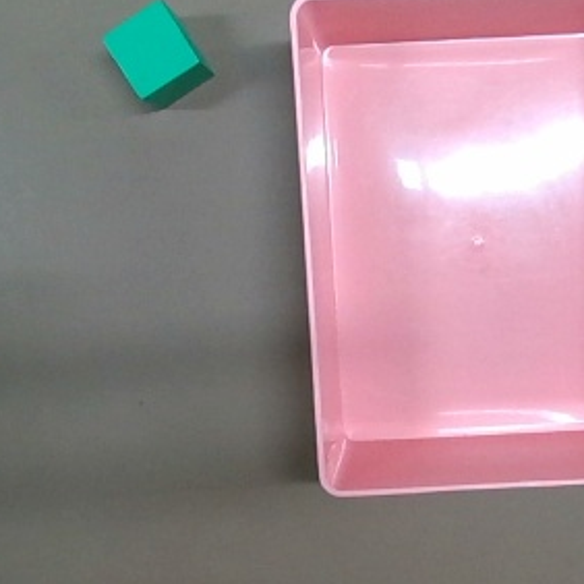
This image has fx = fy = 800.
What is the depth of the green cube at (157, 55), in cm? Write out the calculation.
True size ~ 5.1 cm
Edge pixels: (125, 77), (187, 36)
Size in the image = sqrt((187 - 125)**2 + (77 - 36)**2) = 74 px
Distance from the camera = focal length * true size / size in the image = 800 * 5.1 / 74 = 55.1 cm
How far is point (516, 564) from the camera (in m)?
0.655
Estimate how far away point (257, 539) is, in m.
0.650
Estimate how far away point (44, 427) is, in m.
0.633
